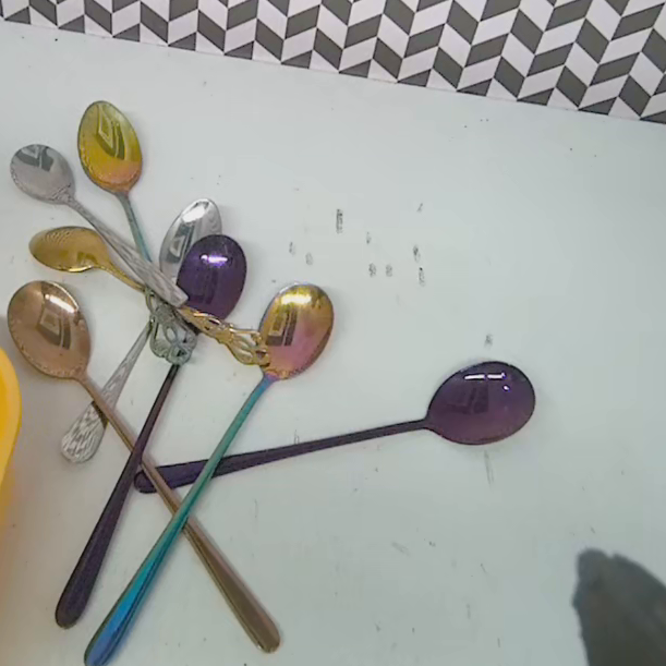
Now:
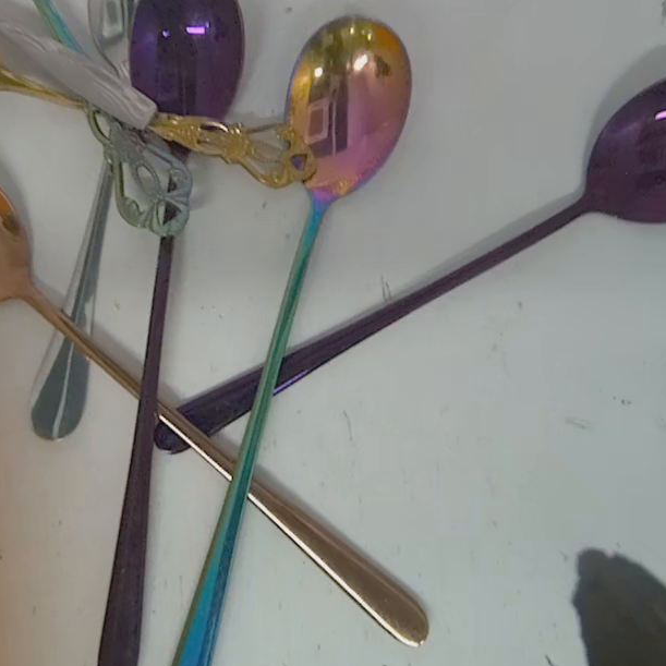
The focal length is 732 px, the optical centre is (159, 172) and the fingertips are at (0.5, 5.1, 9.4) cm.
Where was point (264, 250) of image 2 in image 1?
[228, 396]
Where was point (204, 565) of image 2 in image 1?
[141, 565]
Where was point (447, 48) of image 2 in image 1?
[358, 323]
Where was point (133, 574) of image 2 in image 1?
[96, 557]
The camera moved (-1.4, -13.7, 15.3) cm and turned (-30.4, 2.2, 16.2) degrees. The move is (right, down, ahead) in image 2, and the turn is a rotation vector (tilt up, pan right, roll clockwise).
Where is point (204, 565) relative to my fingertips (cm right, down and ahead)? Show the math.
Same point in image 1: (141, 565)
Lens distortion: small
With the camera's turn undone = (141, 565) rotated by (30.4, -2.2, -16.2) degrees = (162, 143)
Parallax in y = 143 - 565 = -422 px
Pixels from centre = 143 - 172 = -29 px
Depth = (focal length * move down - pixels from centre * move ahead) / parallax = (732 * (-13.7) - (-29) * 15.3) / (-422) = (-10028.4 - (-443.7)) / (-422) = -9584.7 / (-422) = 22.7 cm
Right of the camera ≈ 1.4 cm
Down from the camera ≈ 11.4 cm
From the fingertips = (right, down, depth) - fingertips = (1.4, 11.4, 22.7) - (0.5, 5.1, 9.4) = (0.9, 6.3, 13.3) cm
Is that point where the fingertips would close? no
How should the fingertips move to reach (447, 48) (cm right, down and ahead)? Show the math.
Same point in image 1: (358, 323)
Lens distortion: small, but non-square pixels can throw off triangulation
Depth by eye ≈ 26.1 cm
Right of the camera ≈ 10.2 cm
Down from the camera ≈ -4.1 cm
From the fingertips = (right, down, depth) - fingertips = (10.2, -4.1, 26.1) - (0.5, 5.1, 9.4) = (9.7, -9.2, 16.7) cm
Is that point where the fingertips would close? no
